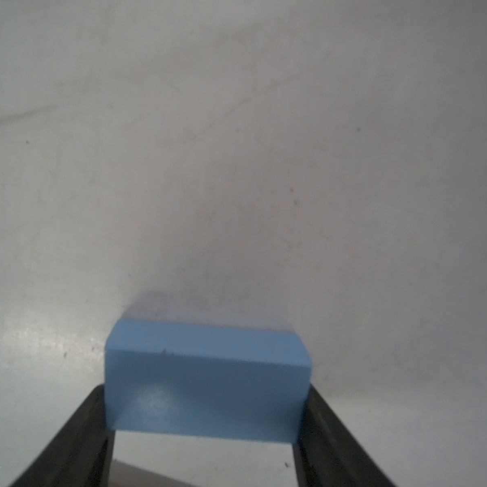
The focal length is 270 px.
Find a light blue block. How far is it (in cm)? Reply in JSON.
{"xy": [192, 379], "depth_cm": 7.9}
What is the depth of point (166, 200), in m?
0.08
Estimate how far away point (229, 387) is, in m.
0.08
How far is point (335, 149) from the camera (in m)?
0.08
